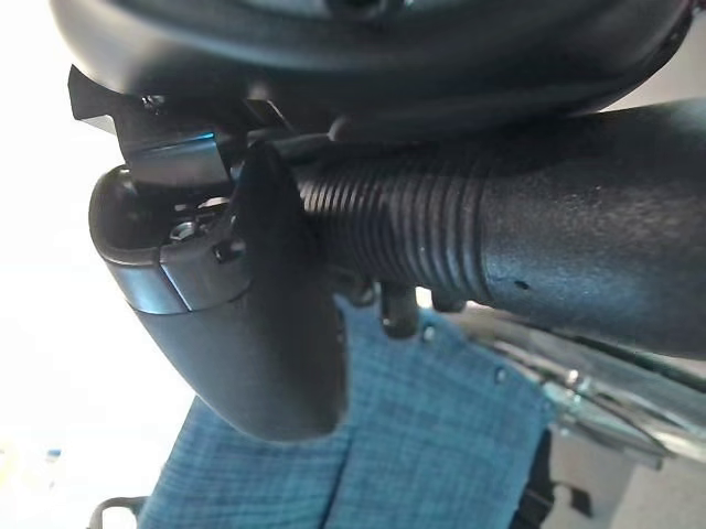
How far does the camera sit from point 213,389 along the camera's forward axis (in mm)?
78

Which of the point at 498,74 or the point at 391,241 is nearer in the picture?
the point at 498,74

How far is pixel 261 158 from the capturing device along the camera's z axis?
64mm

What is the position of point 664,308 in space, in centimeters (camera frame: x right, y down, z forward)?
(4.1, 0.5, 4.4)

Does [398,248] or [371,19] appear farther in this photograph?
[398,248]

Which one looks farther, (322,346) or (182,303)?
(322,346)

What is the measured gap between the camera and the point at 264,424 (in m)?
0.088

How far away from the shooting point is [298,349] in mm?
77

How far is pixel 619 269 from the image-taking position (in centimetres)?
4.6

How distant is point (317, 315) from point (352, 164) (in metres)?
0.037

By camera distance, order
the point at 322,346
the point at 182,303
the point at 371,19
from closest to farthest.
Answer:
the point at 371,19, the point at 182,303, the point at 322,346

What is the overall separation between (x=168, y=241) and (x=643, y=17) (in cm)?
7.8

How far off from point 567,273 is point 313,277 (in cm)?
5.1

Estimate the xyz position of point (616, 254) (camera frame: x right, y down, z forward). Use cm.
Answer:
(3.6, -0.3, 4.6)

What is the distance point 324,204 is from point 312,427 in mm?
62

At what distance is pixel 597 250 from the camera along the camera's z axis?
47 mm

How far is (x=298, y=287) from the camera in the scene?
0.241 ft

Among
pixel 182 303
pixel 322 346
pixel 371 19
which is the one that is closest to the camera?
pixel 371 19

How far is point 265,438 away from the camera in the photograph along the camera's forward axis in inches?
3.66

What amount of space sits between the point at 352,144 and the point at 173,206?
0.041 m

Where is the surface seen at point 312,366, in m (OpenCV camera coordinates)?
(-0.010, 0.023, 0.083)

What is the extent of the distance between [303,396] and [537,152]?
7.3 centimetres

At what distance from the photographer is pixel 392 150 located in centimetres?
7.4
